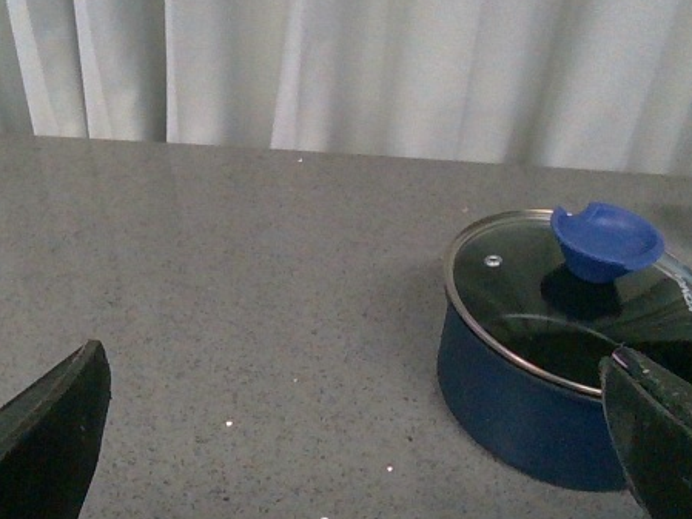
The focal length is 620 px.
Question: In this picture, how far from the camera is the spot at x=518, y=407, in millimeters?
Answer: about 354 millimeters

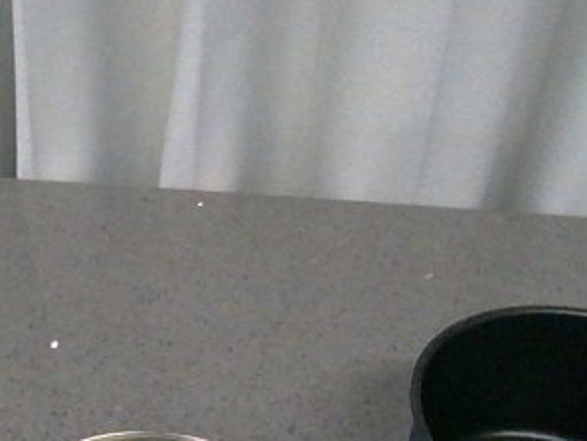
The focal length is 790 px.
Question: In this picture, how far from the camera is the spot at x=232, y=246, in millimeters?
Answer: about 626 millimeters

